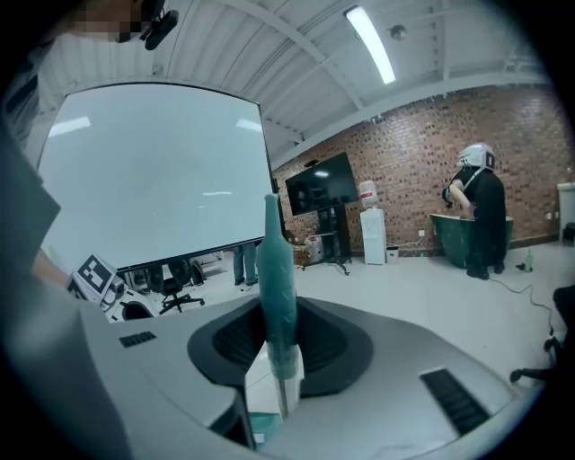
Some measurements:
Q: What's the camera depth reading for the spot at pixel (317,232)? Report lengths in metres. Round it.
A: Around 2.1 meters.
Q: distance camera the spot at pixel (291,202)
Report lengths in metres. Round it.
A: Looks like 2.4 meters.
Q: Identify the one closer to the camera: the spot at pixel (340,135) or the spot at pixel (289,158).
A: The spot at pixel (340,135) is closer.
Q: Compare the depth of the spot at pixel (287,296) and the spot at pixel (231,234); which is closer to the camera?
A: The spot at pixel (287,296) is nearer.
